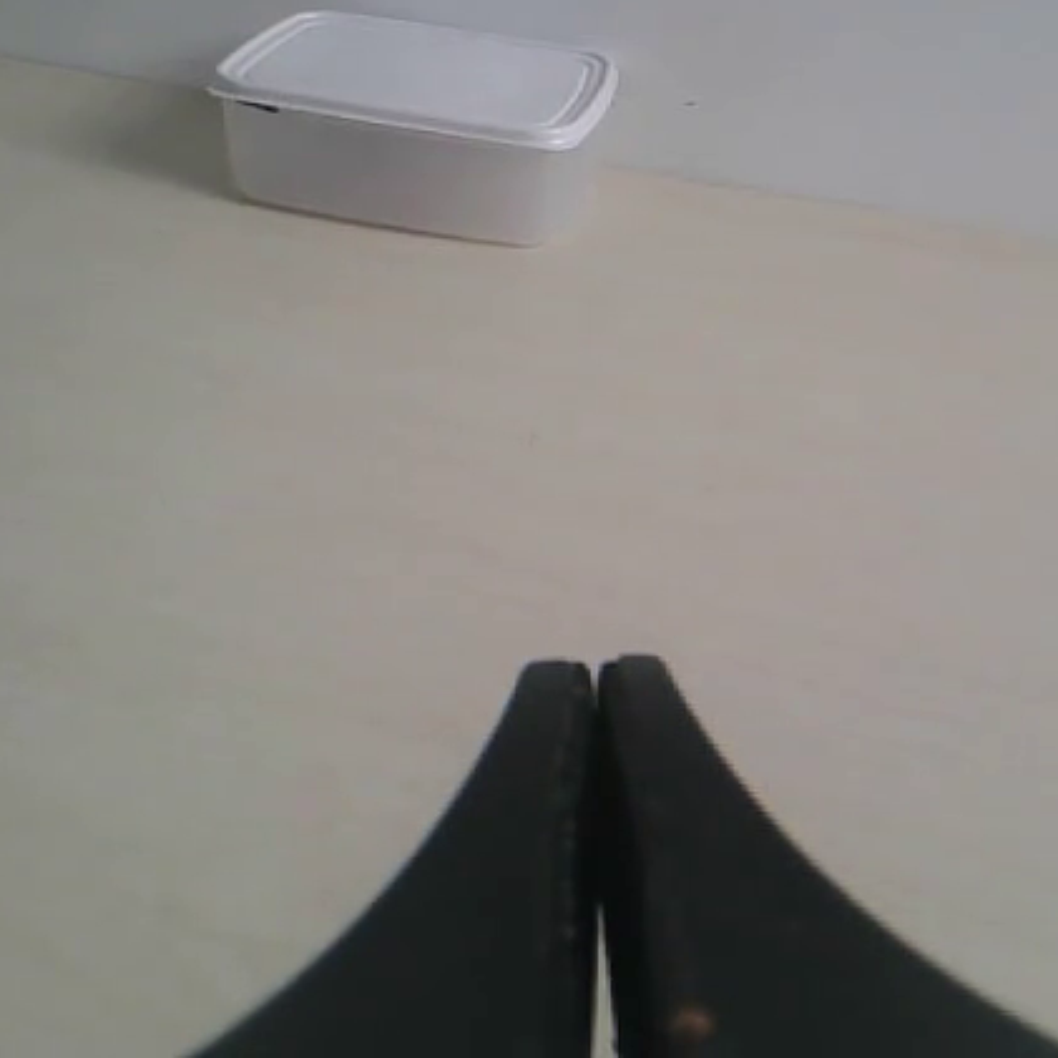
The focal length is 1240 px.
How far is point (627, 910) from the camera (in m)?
0.090
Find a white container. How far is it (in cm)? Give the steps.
Location: (385, 121)
Edge pixels: (213, 94), (588, 154)
Apparent size = sqrt((588 - 213)^2 + (154 - 94)^2) = 380 px
Actual size ≈ 18.5 cm
Depth = focal length * actual size / apparent size = 1240 * 18.5 / 380 = 60.4 cm
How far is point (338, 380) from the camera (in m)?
0.506
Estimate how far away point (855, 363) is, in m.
0.551
